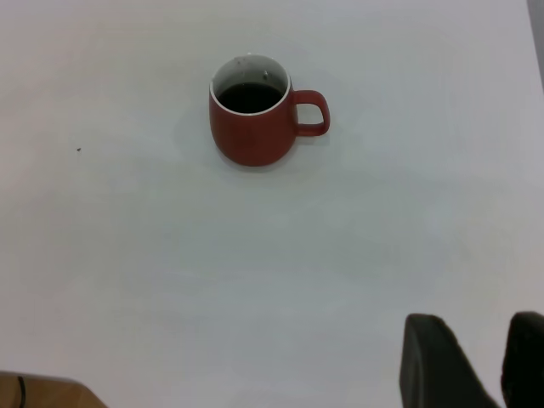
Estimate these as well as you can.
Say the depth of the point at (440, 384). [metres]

Around 0.092 metres.

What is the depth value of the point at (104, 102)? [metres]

About 0.620 metres from the camera.

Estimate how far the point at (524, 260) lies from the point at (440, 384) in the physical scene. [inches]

Best guess: 18.7 inches.

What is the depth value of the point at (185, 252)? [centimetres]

About 52.1 centimetres from the camera.

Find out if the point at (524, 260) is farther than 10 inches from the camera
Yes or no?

yes

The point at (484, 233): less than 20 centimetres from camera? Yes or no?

no

